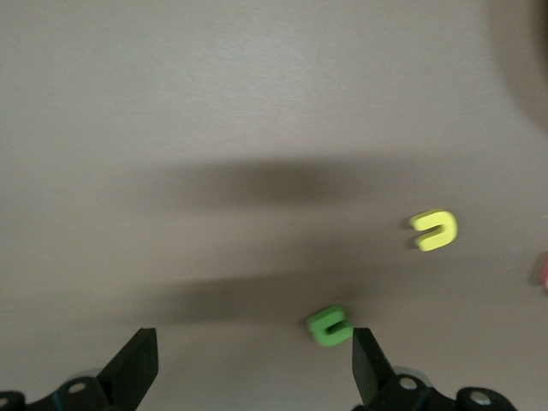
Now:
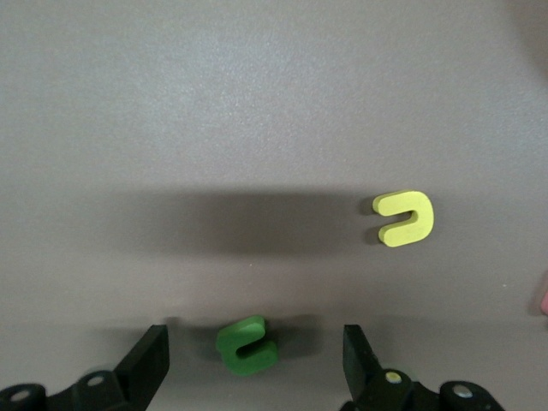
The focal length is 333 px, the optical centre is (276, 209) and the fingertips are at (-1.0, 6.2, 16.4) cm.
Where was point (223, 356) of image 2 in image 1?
[316, 334]
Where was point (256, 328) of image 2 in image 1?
[337, 314]
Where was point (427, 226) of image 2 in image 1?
[452, 234]
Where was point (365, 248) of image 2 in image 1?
[406, 252]
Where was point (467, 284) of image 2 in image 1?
[483, 269]
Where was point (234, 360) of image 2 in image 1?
[322, 336]
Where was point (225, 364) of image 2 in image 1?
[318, 339]
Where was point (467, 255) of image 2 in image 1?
[481, 249]
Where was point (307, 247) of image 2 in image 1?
[365, 255]
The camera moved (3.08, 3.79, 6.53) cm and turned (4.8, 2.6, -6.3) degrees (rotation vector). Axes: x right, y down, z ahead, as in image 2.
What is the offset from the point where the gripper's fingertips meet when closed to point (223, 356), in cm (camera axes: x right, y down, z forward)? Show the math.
In image 1: (316, 334)
Lens distortion: small
With the camera's turn undone = (316, 334) rotated by (-4.8, -2.6, 6.3) degrees = (286, 369)
Shift in x = 286 - 223 = 63 px
Pixels from centre = 286 - 276 = 10 px
Depth = (focal length * move right - pixels from centre * move ahead) / shift = (333 * 3.08 - 10 * 6.53) / 63 = (1025.64 - 65.3) / 63 = 960.34 / 63 = 15.2 cm
Right of the camera = (x - centre x) * depth / focal length = (223 - 276) * 15.2 / 333 = -2.4 cm
Down from the camera = (y - centre y) * depth / focal length = (356 - 209) * 15.2 / 333 = 6.7 cm
From the fingertips = (right, down, depth) - fingertips = (-2.4, 6.7, 15.2) - (-1.0, 6.2, 16.4) = (-1.4, 0.5, -1.2) cm
Between the fingers? yes
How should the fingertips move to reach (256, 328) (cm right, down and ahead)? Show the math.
In image 1: (337, 314)
Lens distortion: small
With the camera's turn undone = (337, 314) rotated by (-4.8, -2.6, 6.3) degrees = (309, 350)
Shift in x = 309 - 256 = 53 px
Pixels from centre = 309 - 276 = 33 px
Depth = (focal length * move right - pixels from centre * move ahead) / shift = (333 * 3.08 - 33 * 6.53) / 53 = (1025.64 - 215.49) / 53 = 810.15 / 53 = 15.3 cm
Right of the camera = (x - centre x) * depth / focal length = (256 - 276) * 15.3 / 333 = -0.9 cm
Down from the camera = (y - centre y) * depth / focal length = (328 - 209) * 15.3 / 333 = 5.5 cm
From the fingertips = (right, down, depth) - fingertips = (-0.9, 5.5, 15.3) - (-1.0, 6.2, 16.4) = (0.1, -0.7, -1.1) cm
Between the fingers? yes
